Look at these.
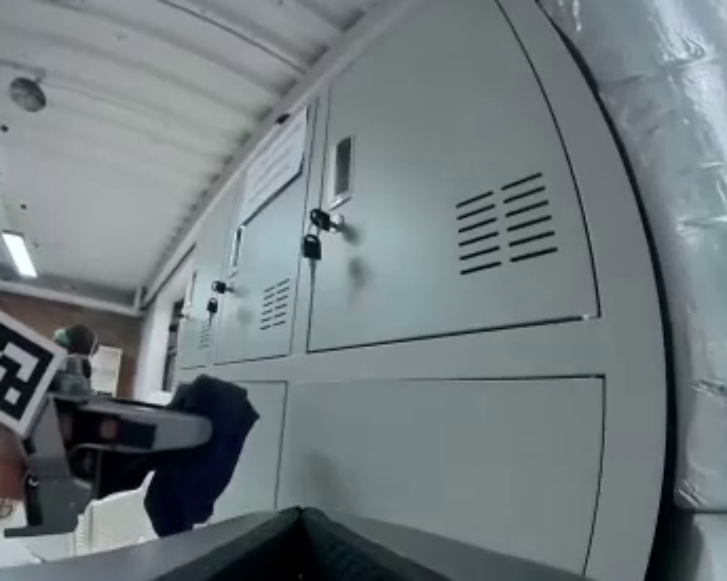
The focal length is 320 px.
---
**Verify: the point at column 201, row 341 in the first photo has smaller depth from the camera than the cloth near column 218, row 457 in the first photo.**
no

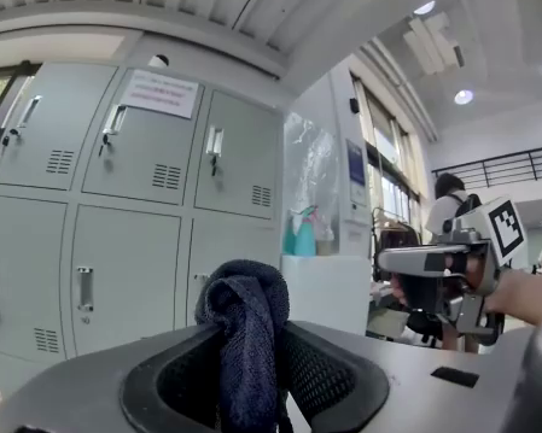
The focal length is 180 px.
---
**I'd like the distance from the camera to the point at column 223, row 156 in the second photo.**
Somewhere near 544 mm.

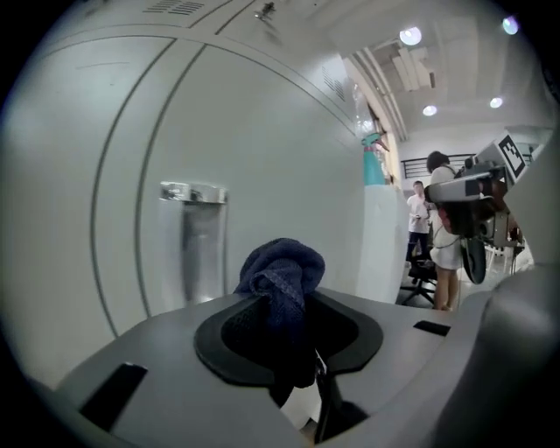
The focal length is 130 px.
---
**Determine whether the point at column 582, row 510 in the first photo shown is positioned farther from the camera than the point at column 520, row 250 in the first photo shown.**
no

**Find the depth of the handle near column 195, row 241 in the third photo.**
78 mm or so.

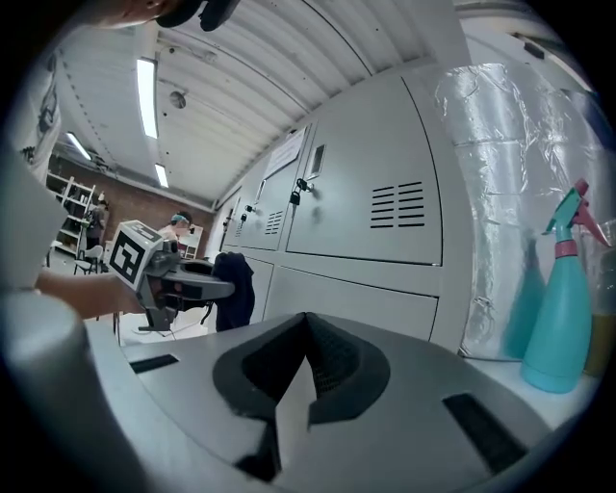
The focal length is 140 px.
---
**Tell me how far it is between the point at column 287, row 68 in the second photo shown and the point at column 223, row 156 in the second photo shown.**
It's about 1283 mm.

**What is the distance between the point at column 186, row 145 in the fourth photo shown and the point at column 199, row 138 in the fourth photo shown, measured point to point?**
It's about 446 mm.

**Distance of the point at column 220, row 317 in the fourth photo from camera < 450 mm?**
yes

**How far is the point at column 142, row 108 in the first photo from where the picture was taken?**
Somewhere near 1564 mm.

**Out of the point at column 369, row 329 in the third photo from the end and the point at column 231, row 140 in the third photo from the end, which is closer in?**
It looks like the point at column 231, row 140 in the third photo from the end is nearer.

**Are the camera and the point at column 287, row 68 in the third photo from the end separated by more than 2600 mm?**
no

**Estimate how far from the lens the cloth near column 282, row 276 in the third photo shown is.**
Its depth is about 92 mm.

